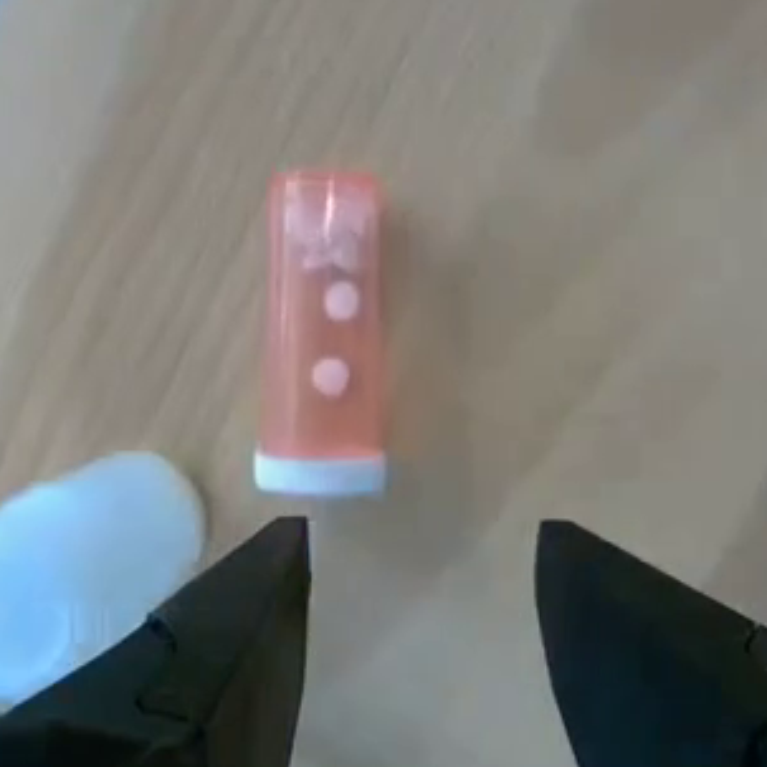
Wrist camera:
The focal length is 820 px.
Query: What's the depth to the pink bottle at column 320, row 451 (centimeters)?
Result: Approximately 17.7 centimeters.
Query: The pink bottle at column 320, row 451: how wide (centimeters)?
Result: Probably around 2.4 centimeters.
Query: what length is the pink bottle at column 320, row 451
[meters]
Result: Roughly 0.068 meters.
